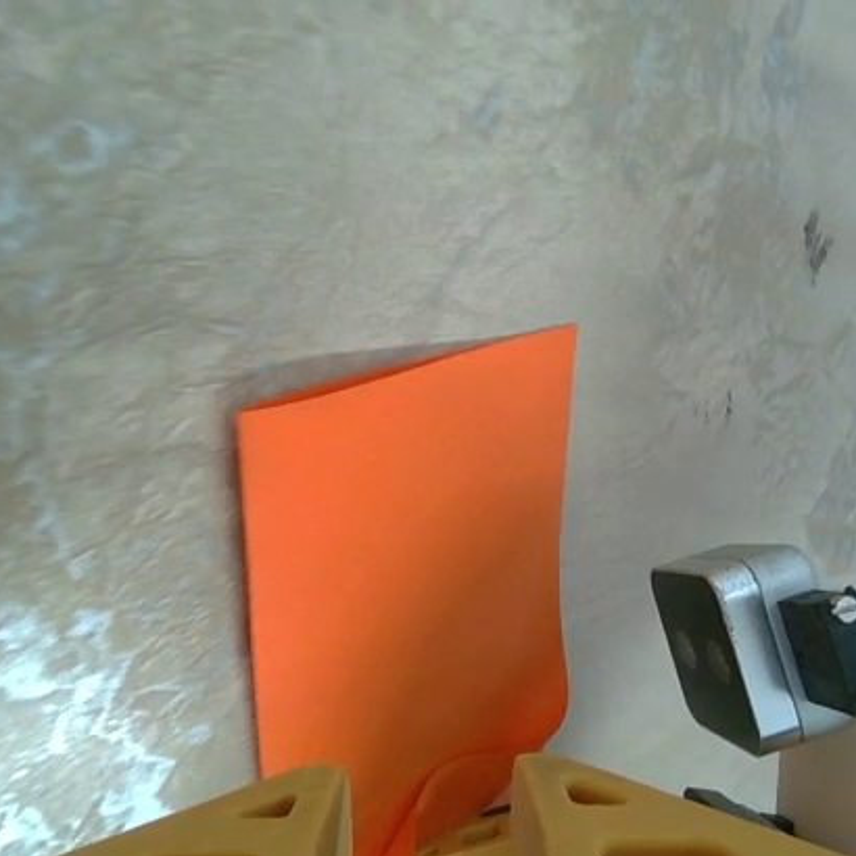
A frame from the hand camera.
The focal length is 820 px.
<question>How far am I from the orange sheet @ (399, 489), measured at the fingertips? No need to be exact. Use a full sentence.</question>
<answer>The straight-line distance between the gripper tips and the orange sheet is 8 centimetres.</answer>
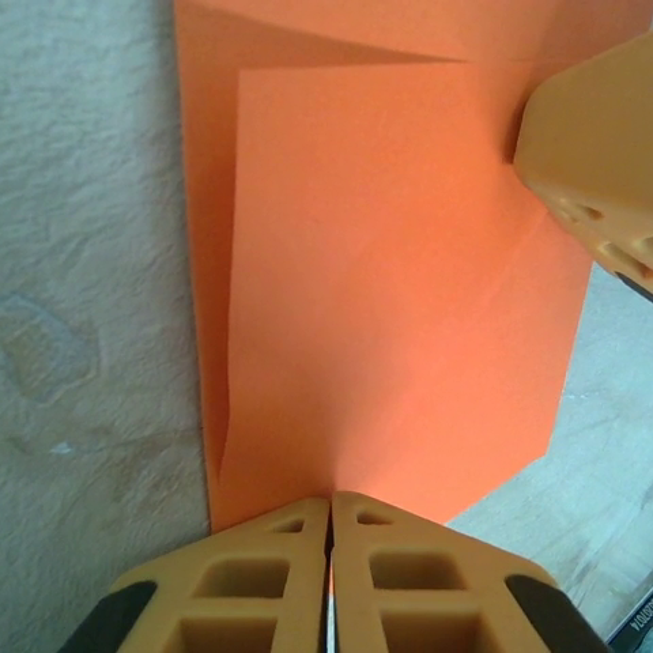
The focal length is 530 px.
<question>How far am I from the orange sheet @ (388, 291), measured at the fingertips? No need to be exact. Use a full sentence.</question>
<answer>The straight-line distance between the gripper tips and the orange sheet is 4 centimetres.</answer>
